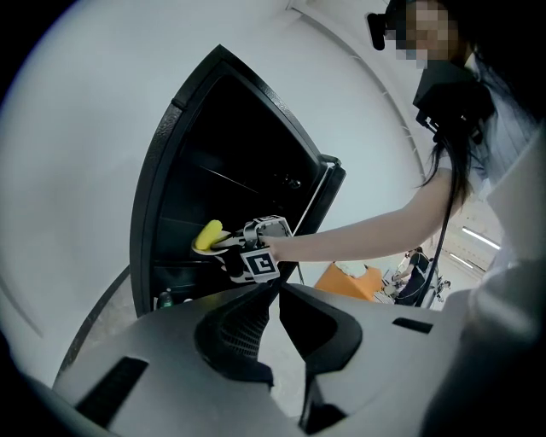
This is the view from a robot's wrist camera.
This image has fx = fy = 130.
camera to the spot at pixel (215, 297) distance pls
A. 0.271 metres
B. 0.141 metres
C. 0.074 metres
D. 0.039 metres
C
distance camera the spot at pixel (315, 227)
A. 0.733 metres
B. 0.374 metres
B
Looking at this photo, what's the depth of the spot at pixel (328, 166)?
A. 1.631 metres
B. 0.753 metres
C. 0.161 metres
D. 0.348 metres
D
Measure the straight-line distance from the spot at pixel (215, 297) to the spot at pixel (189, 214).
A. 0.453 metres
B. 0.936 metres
A
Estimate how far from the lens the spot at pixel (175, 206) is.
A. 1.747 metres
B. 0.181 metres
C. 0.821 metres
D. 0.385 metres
D
